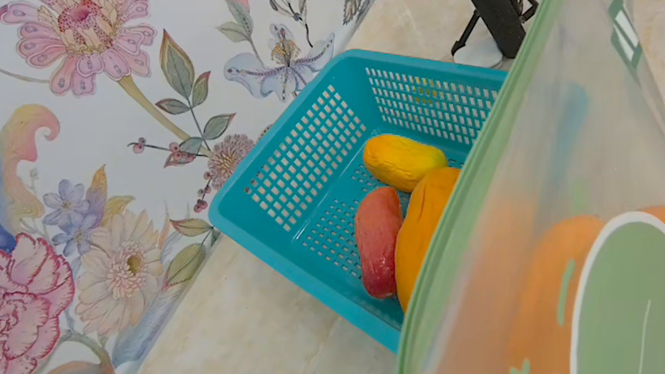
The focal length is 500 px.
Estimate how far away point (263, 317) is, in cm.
55.9
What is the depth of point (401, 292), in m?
0.441
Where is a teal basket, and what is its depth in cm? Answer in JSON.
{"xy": [287, 200], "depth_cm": 60.3}
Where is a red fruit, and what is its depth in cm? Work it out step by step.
Location: (377, 216)
Edge pixels: (378, 188), (378, 298)
Apparent size = 298 − 188 = 110 px
Physical size ≈ 11.0 cm
Distance from the camera = focal length × physical size / apparent size = 500 × 11.0 / 110 = 50.0 cm
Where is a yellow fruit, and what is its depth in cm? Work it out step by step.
Location: (432, 191)
Edge pixels: (397, 284), (442, 168)
Apparent size = √((442 − 397)² + (284 − 168)²) = 124 px
Physical size ≈ 11.0 cm
Distance from the camera = focal length × physical size / apparent size = 500 × 11.0 / 124 = 44.4 cm
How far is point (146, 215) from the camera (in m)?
0.627
